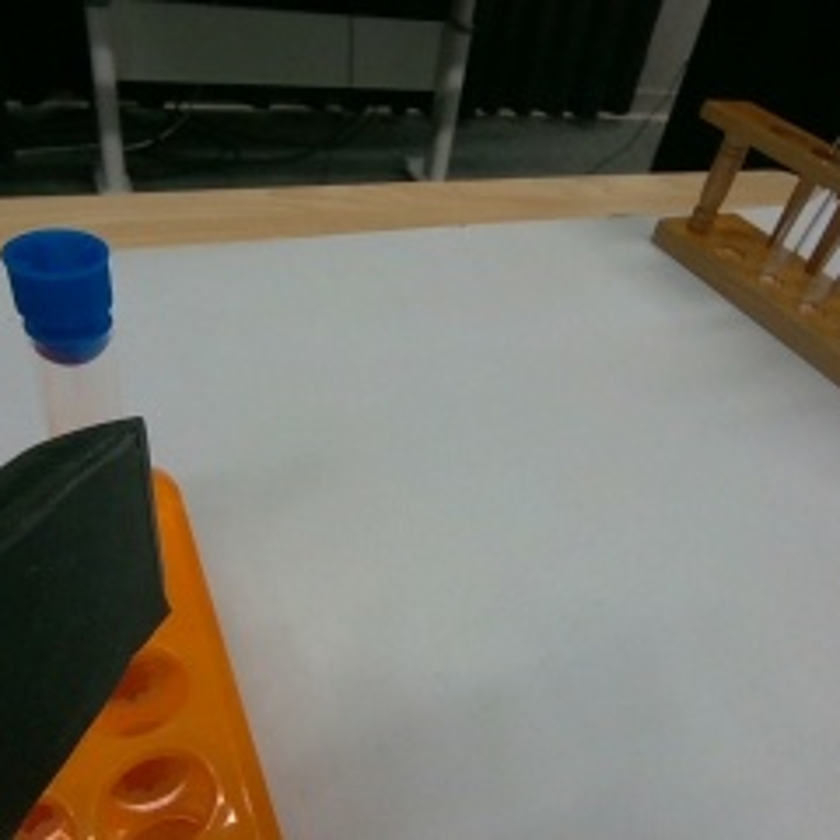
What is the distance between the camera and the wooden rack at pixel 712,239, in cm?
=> Around 44.4 centimeters.
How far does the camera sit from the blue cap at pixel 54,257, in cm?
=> Close to 12.9 centimeters.
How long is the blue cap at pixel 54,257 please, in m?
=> About 0.022 meters.
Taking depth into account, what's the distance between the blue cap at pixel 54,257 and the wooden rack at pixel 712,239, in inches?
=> Straight line: 15.4 inches.
